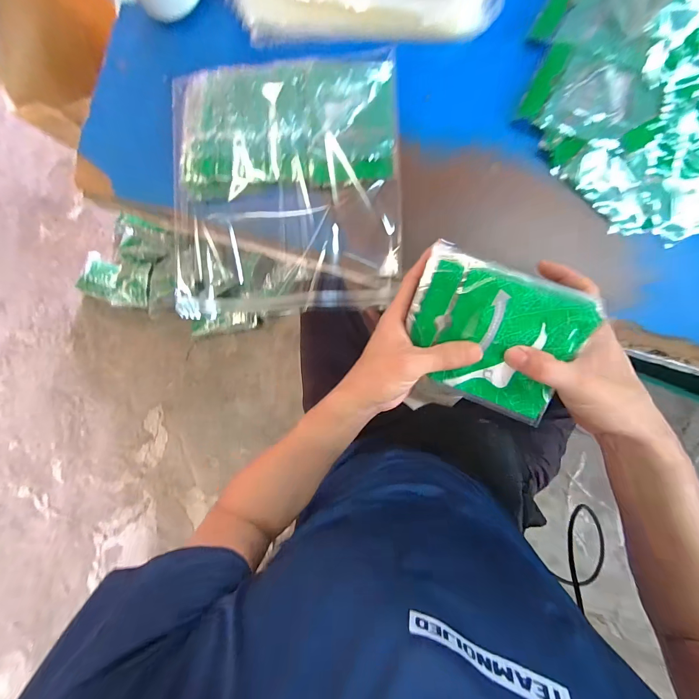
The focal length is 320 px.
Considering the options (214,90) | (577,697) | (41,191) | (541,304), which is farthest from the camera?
(41,191)

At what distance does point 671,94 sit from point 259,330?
1.129m

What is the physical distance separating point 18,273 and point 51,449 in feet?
2.486

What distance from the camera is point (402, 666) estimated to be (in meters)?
0.174

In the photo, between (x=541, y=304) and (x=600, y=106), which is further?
(x=600, y=106)

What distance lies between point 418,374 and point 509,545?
0.182m

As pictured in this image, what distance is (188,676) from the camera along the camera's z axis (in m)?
0.170

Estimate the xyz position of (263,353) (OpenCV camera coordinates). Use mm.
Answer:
(-318, 15, 1192)

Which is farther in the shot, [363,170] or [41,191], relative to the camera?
[41,191]

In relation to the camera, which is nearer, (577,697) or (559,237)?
(577,697)

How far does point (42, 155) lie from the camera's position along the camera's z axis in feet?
4.077

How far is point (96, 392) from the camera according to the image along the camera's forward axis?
131.5 cm

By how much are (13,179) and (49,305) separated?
0.491 m

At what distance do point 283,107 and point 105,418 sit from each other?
1.429m

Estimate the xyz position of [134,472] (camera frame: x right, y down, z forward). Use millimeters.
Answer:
(-859, 493, 1289)

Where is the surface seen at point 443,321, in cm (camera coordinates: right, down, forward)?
(8.1, -2.4, 27.7)

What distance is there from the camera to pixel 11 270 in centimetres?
132.3

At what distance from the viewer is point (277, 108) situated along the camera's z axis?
40.1 cm

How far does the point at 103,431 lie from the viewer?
1.321m

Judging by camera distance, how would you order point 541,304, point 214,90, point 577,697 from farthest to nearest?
point 214,90 > point 541,304 > point 577,697

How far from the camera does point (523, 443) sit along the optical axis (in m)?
0.545

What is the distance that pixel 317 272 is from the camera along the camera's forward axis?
425mm

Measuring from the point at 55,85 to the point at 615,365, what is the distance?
1.058 meters
